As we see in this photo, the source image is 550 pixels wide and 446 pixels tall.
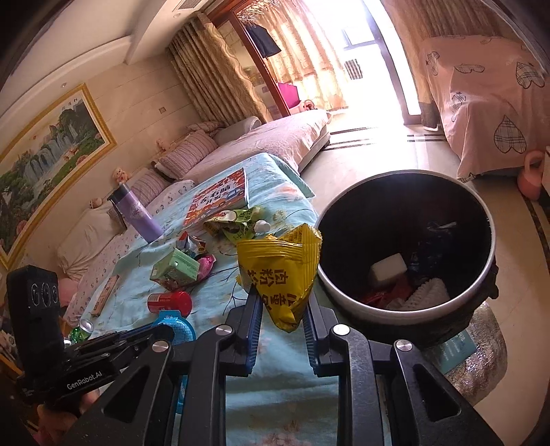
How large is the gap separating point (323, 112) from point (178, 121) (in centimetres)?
195.4

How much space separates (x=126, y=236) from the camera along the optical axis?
1.455 m

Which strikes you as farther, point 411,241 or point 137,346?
point 411,241

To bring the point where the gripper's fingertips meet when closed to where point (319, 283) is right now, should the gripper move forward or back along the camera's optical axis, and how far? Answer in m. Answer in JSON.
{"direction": "forward", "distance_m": 0.072}

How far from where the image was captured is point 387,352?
0.221 feet

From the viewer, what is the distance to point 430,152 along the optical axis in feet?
3.704

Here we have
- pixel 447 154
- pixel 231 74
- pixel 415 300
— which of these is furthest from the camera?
pixel 231 74

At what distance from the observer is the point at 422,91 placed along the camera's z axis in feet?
3.675

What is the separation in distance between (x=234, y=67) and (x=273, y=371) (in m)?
2.639

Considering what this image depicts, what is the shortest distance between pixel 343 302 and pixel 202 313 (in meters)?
0.185

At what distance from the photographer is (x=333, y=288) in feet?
0.553

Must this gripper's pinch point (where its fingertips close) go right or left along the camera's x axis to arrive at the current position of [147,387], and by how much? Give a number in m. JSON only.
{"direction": "left", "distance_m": 0.043}

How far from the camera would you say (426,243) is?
0.232m

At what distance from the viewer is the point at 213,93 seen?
2.151 m

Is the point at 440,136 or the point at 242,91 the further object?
the point at 242,91

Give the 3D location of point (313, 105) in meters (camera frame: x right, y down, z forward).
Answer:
(0.538, -2.051, 2.838)

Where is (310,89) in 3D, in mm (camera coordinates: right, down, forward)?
(530, -2458, 2917)

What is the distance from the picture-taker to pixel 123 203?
17.76 inches

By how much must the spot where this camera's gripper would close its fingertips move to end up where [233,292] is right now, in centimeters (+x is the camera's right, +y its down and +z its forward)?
(-5.9, 3.5, 12.8)

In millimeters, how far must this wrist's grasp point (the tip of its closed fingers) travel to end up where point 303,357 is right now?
69

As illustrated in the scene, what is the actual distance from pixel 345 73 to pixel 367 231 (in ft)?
11.057

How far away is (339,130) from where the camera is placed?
212.8cm

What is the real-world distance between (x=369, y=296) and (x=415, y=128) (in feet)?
6.549

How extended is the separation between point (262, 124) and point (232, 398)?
258.0 centimetres

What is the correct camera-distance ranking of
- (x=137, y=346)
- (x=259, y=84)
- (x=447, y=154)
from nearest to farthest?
(x=137, y=346) → (x=447, y=154) → (x=259, y=84)

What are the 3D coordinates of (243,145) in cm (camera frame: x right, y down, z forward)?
(-28.7, -72.7, 157.5)

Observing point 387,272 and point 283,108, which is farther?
point 283,108
